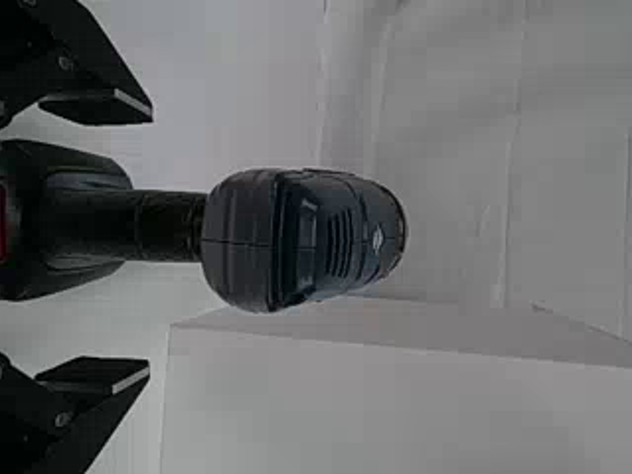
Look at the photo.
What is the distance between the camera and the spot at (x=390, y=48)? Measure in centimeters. 90.1 centimeters
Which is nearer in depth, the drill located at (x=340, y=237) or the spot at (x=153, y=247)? the drill located at (x=340, y=237)
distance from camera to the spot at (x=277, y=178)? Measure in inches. 4.6 inches
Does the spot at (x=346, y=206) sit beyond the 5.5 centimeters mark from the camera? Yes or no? yes
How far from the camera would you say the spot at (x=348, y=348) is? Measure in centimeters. 31.9 centimeters
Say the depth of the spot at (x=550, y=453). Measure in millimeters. 290 millimeters
